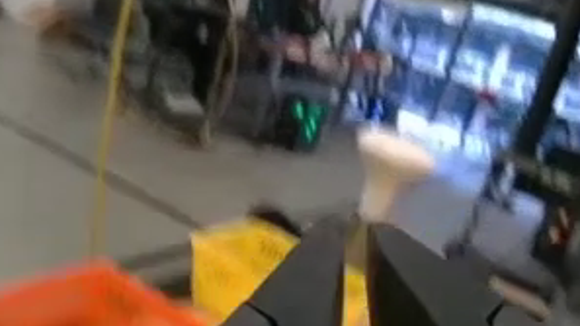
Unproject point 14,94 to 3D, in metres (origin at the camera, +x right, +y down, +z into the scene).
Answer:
(-1.757, -0.440, 4.012)

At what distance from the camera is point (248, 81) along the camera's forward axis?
453.9cm

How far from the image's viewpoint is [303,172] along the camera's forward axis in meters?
4.361

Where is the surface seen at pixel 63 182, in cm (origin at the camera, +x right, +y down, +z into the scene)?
(-104.9, 8.7, 293.7)

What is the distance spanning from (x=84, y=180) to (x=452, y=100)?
284.9 cm

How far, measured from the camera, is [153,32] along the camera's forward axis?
4379 millimetres

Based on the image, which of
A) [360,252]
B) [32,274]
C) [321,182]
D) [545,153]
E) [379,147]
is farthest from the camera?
[321,182]

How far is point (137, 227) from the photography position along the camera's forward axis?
2.696 meters

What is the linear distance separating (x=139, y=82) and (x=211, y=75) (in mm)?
601

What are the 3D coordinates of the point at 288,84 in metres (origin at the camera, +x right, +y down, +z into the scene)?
(-0.013, -0.570, 4.572)

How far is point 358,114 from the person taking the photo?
4933 mm

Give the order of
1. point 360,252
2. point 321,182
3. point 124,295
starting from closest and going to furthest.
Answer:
1. point 124,295
2. point 360,252
3. point 321,182

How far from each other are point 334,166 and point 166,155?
4.888ft

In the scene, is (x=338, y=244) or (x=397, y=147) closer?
(x=338, y=244)

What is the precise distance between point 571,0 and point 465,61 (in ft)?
11.914

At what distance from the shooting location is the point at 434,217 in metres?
3.897

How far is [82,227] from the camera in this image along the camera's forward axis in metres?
2.566

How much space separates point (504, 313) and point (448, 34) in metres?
4.851

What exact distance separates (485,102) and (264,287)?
4.883m

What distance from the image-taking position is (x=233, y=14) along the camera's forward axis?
4187 millimetres

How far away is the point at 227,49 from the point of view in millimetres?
4288

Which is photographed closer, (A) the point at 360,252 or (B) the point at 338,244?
(B) the point at 338,244

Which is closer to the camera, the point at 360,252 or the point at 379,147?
the point at 379,147
